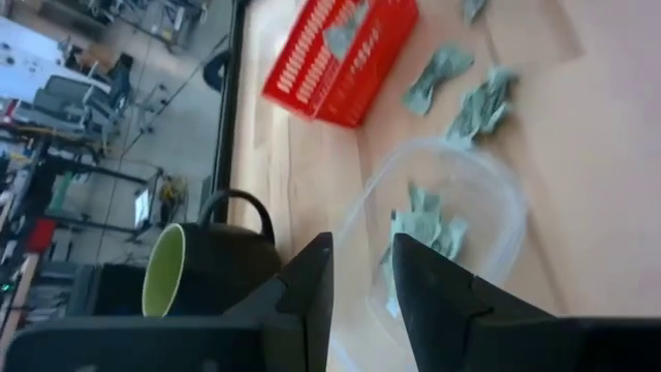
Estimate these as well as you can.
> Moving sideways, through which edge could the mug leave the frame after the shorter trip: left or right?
Left.
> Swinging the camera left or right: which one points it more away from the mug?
Right.
